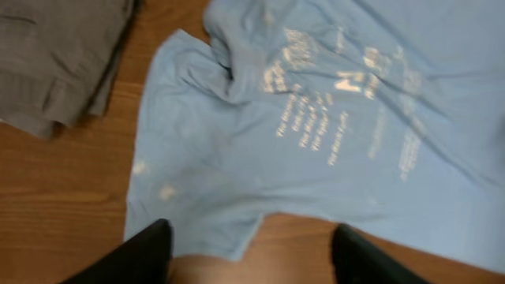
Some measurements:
Compute the lateral displacement of the light blue T-shirt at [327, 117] from the center of the fingertips.

4.5 inches to the right

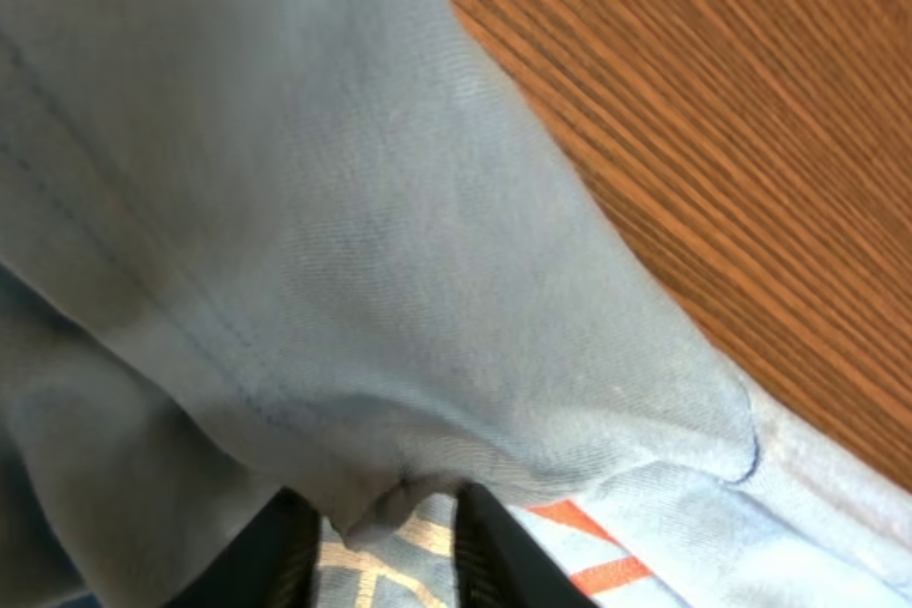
Compute the lateral displacement of the grey cloth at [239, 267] from the center of the fingertips.

0.9 inches to the left

